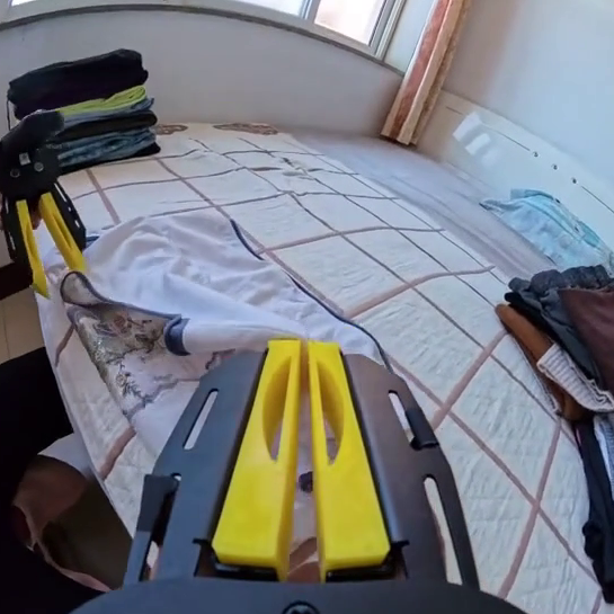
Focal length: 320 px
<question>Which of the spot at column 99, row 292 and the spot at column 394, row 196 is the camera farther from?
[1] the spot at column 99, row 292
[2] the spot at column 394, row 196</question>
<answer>2</answer>
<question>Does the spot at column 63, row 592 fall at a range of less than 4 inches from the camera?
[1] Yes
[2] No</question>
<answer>2</answer>
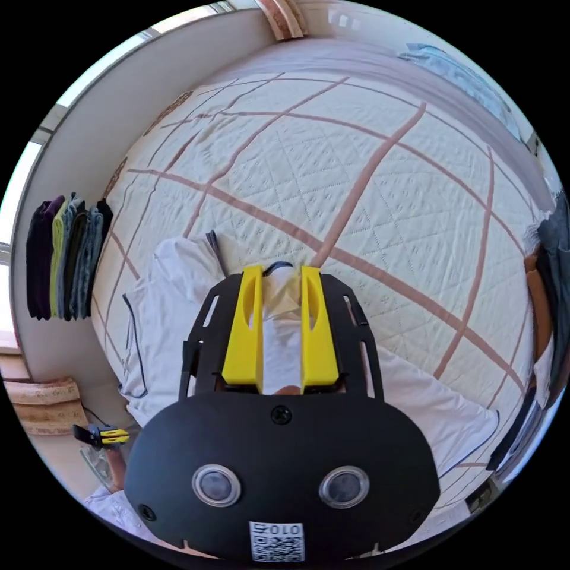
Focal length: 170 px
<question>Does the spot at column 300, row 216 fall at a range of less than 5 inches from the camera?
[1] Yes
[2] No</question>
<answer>2</answer>
